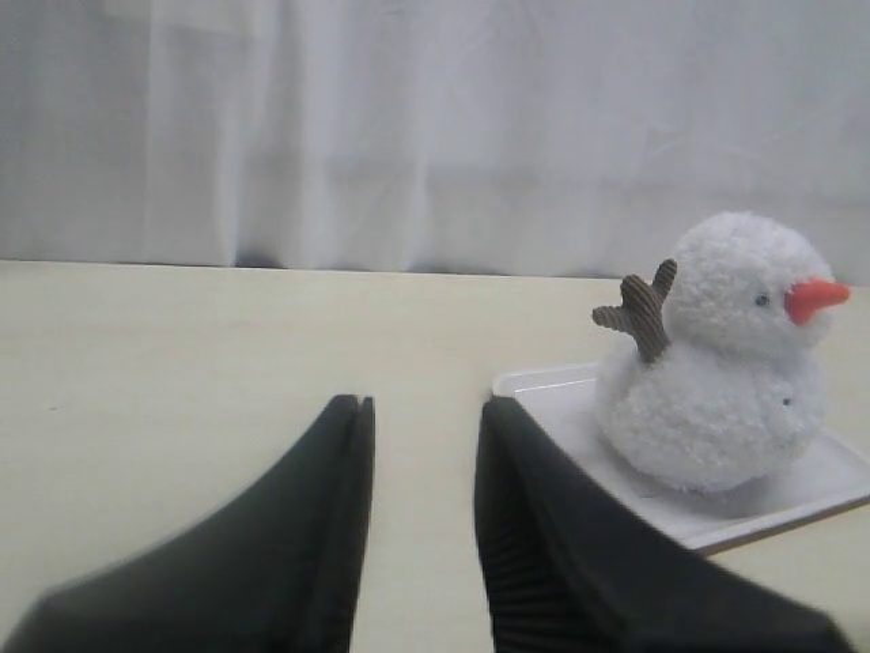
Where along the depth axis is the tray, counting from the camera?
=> 0.556 m.
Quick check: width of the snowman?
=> Around 0.171 m across.
